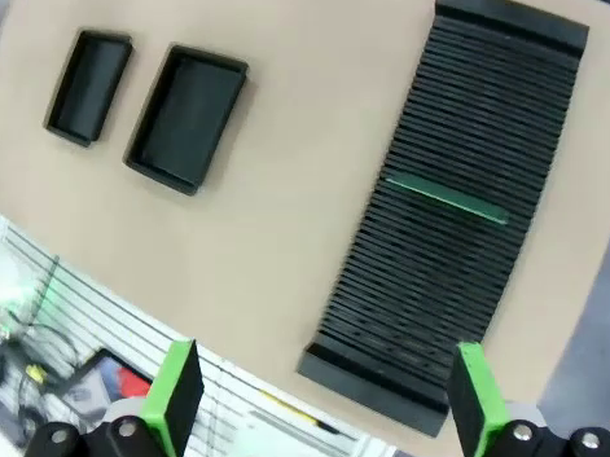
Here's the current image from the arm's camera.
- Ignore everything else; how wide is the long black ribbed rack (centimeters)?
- 17.4 cm
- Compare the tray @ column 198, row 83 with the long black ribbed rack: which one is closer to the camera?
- the long black ribbed rack
